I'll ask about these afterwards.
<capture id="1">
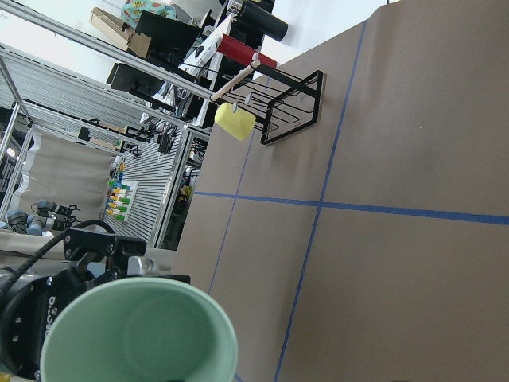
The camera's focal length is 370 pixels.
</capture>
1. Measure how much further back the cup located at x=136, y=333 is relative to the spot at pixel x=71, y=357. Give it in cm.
The gap is 4.5 centimetres.
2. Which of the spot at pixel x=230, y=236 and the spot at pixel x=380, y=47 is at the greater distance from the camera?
The spot at pixel x=230, y=236.
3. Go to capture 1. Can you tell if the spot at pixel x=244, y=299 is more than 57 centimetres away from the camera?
yes
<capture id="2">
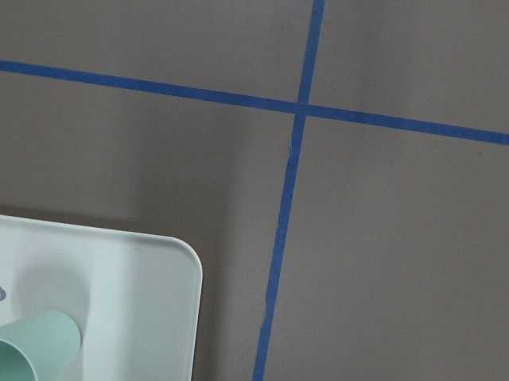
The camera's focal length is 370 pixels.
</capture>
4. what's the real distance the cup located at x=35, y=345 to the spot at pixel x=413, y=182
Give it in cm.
That's roughly 34.8 centimetres.
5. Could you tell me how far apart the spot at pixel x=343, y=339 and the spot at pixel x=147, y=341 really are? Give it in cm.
Looks like 18.7 centimetres.
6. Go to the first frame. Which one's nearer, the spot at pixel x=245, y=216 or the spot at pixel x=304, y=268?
The spot at pixel x=304, y=268 is closest.
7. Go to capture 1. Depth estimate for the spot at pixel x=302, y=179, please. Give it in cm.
It's 80.3 centimetres away.
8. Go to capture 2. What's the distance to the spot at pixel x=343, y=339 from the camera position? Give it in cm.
The spot at pixel x=343, y=339 sits about 34.5 centimetres away.
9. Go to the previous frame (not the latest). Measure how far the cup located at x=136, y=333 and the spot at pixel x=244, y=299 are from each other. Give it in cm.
68.1 centimetres
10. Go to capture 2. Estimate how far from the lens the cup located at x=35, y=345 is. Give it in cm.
I'd estimate 29.0 centimetres.
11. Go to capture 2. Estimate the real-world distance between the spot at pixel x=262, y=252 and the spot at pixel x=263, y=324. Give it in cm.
That's roughly 6.9 centimetres.
